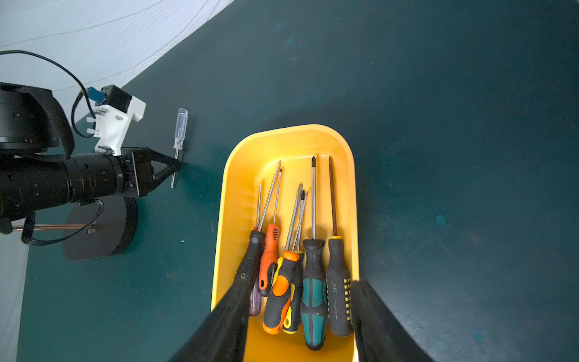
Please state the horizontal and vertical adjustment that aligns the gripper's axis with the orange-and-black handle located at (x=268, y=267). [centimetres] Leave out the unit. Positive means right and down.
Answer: -3.5, 12.7
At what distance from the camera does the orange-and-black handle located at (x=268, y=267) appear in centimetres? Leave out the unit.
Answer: 26.6
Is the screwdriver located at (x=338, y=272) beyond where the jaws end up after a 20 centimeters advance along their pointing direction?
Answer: No.
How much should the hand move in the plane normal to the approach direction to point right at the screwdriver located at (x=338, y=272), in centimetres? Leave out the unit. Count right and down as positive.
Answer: 4.9, 10.6
